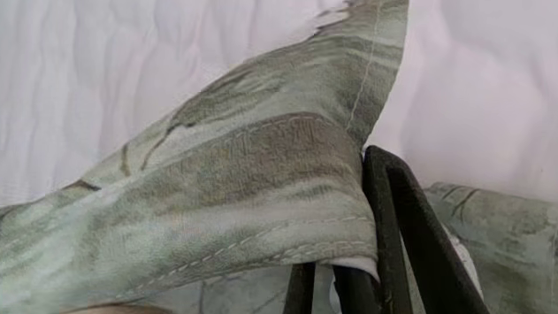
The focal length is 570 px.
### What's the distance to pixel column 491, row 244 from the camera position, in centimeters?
22.5 cm.

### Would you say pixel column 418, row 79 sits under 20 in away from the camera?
Yes.

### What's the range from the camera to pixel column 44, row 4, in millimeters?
612 mm.

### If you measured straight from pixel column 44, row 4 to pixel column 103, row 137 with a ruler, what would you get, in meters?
0.193 m.

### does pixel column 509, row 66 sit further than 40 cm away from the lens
No.

